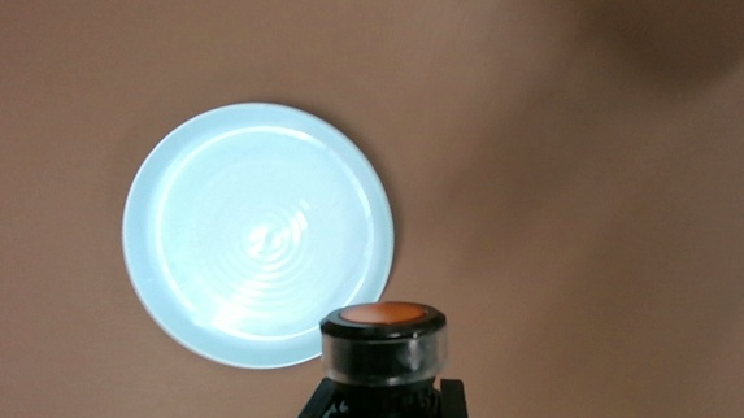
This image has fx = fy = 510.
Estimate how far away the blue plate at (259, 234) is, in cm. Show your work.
True span ~ 18.6 cm
Opposite edges: (160, 324), (351, 142)
Span in the image = sqrt((351 - 160)**2 + (324 - 142)**2) = 264 px
Depth = focal length * true span / span in the image = 510 * 18.6 / 264 = 35.9 cm
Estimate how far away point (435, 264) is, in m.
0.38
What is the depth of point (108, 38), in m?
0.34
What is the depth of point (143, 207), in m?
0.35
